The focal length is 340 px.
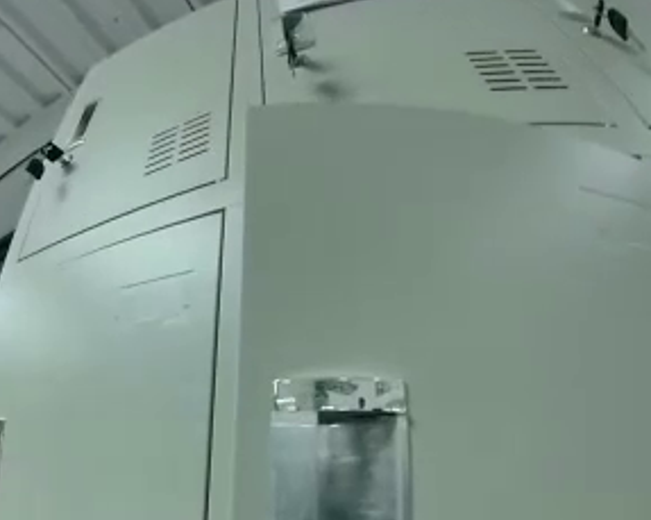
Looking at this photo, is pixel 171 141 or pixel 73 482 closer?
pixel 73 482

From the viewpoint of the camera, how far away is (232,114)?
1.013 feet

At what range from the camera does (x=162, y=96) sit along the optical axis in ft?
1.215

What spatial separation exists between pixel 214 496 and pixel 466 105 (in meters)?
0.301

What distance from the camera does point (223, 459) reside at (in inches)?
5.82

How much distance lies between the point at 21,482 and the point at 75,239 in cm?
22.3

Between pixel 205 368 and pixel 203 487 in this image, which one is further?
pixel 205 368

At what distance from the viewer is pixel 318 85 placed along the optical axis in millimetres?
304

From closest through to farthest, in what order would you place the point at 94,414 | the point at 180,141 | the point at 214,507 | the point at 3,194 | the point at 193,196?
the point at 214,507, the point at 94,414, the point at 193,196, the point at 180,141, the point at 3,194

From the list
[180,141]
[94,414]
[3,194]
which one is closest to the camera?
[94,414]

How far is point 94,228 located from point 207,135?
13.1 centimetres

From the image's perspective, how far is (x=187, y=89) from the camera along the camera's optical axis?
1.183ft

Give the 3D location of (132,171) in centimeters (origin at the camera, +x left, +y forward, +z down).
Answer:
(17.4, 30.3, -9.4)

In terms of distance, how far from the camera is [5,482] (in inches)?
5.84

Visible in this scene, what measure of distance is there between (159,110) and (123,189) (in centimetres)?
11.6

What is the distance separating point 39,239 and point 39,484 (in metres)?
0.259

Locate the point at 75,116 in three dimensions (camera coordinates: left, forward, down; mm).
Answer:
(339, 430, -237)

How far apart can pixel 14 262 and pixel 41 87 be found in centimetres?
178.7

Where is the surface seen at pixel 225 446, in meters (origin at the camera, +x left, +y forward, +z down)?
(0.048, 0.152, 0.094)

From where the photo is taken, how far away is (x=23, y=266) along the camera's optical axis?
0.277 m

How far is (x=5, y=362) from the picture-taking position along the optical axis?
0.699 ft

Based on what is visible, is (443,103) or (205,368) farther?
(443,103)

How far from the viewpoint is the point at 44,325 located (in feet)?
0.736
